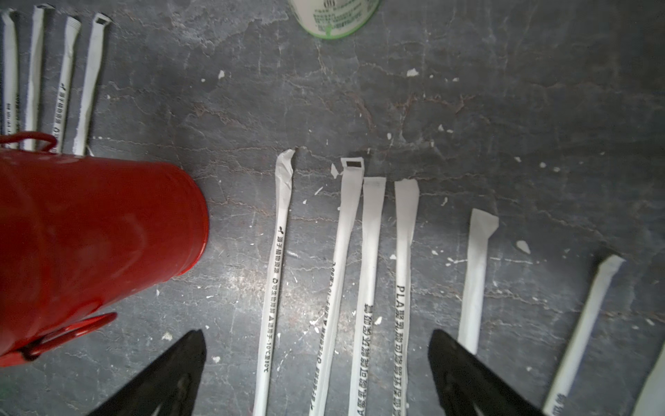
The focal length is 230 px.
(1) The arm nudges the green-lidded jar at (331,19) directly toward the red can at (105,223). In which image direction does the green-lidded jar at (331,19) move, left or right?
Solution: left
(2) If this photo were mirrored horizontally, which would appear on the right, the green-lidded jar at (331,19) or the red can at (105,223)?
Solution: the red can
